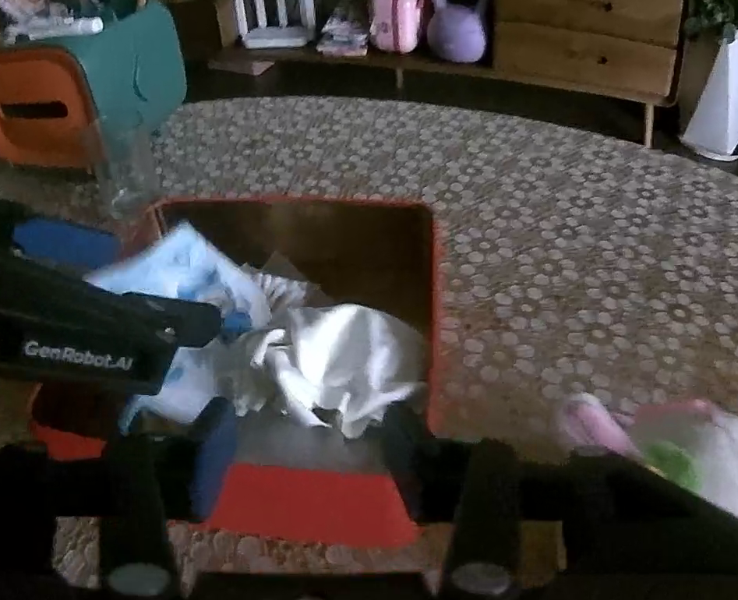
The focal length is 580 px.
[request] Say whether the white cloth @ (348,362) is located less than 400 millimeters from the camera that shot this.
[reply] yes
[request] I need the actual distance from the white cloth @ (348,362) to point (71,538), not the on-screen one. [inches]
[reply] 6.5 inches
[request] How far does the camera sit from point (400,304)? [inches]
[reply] 14.0 inches
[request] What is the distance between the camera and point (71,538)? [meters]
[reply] 0.246 meters
